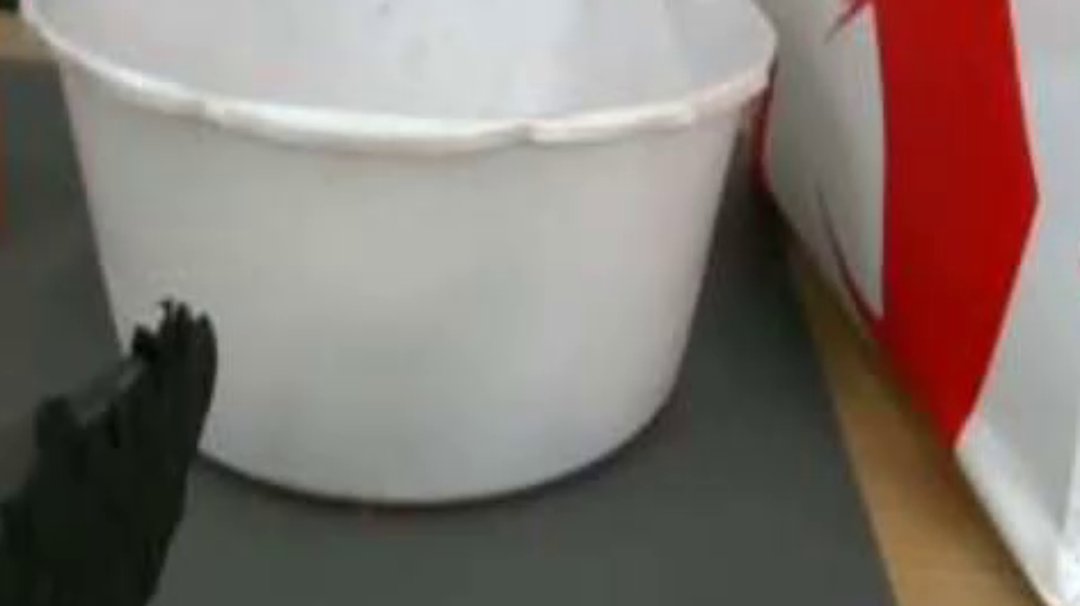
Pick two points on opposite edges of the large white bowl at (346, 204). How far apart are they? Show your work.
Physical span ≈ 17.9 cm
Endpoints: (90, 204), (717, 204)
Span in the image = 717 - 90 = 627 px
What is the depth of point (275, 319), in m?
0.289
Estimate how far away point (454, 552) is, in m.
0.314
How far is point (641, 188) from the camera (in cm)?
29.9
